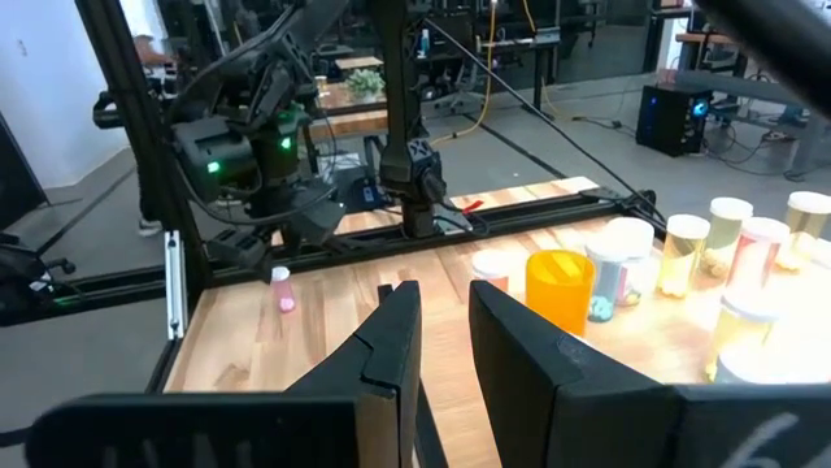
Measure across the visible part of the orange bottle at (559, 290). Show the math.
True size ≈ 3.8 cm
Opposite edges: (526, 285), (589, 296)
Size in pixels = sqrt((589 - 526)^2 + (296 - 285)^2) = 64 px
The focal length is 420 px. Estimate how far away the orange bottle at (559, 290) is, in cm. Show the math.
Distance = focal length * true size / size in pixels = 420 * 3.8 / 64 = 24.9 cm
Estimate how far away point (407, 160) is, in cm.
62.8
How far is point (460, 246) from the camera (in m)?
0.712
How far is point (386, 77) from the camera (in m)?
0.585
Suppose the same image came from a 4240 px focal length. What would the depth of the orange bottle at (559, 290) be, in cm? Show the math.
Distance = focal length * true size / size in pixels = 4240 * 3.8 / 64 = 251.8 cm
